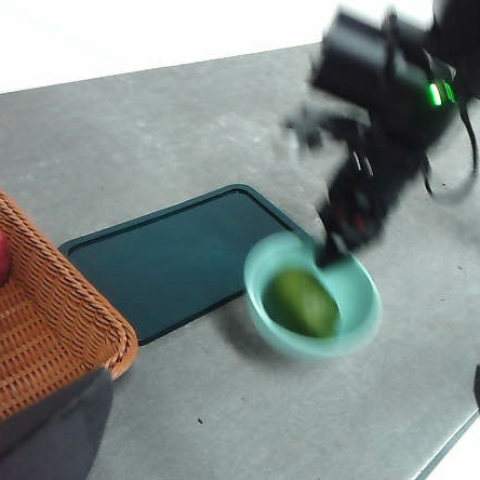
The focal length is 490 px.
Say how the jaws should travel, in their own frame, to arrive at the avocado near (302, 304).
right by 0.5 cm, then down by 12.8 cm, then forward by 30.9 cm
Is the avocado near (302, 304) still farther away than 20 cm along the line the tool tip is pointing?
yes
